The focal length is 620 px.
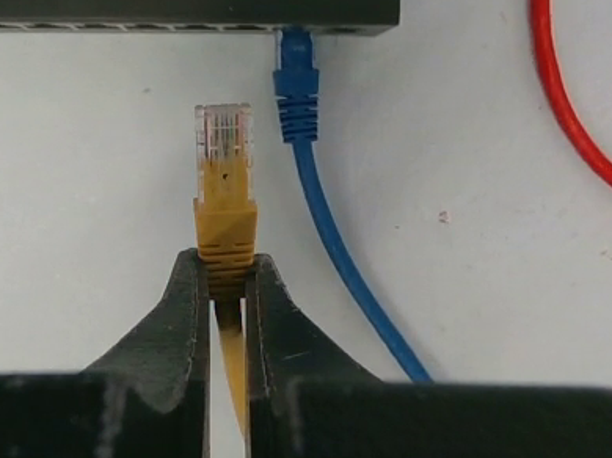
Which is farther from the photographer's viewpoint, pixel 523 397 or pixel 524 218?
pixel 524 218

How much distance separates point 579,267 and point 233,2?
147mm

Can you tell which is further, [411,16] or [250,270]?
[411,16]

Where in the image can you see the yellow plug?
[226,170]

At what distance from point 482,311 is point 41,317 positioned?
14.9 cm

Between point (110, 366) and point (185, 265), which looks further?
point (185, 265)

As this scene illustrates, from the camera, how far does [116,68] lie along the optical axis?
0.186 meters

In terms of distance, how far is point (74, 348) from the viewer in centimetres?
19.9

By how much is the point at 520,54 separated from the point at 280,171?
0.286 ft

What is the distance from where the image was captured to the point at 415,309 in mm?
215

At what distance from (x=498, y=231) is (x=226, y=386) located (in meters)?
0.155

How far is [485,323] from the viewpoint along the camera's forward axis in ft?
0.720

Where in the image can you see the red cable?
(557, 83)

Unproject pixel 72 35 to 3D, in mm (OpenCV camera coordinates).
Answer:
(-73, -60, 182)

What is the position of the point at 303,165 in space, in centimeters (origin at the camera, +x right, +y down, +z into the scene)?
(-0.1, -2.0, 19.0)

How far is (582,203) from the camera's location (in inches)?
8.56

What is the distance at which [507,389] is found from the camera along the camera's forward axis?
36mm

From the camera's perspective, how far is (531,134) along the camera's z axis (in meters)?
0.211

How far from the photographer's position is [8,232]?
7.46 inches

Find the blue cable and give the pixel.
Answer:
[331, 242]
